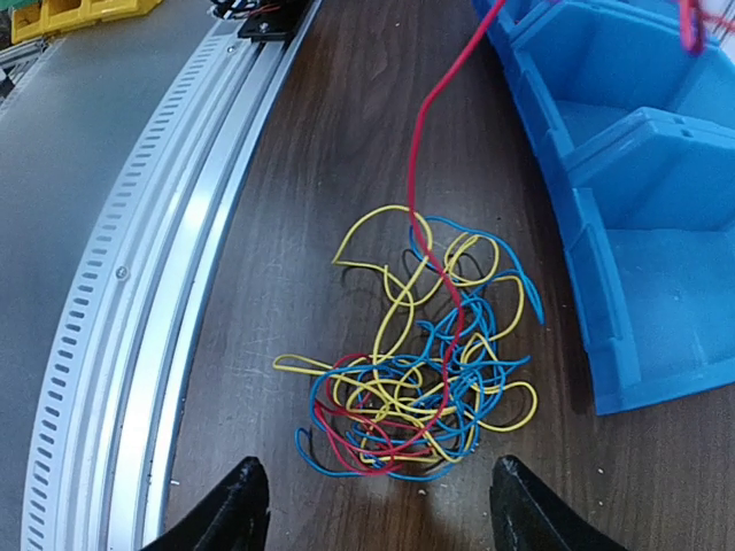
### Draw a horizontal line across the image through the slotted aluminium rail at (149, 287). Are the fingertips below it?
yes

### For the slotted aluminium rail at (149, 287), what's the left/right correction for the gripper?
left by 17 centimeters

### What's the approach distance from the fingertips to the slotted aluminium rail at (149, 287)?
around 16 centimeters

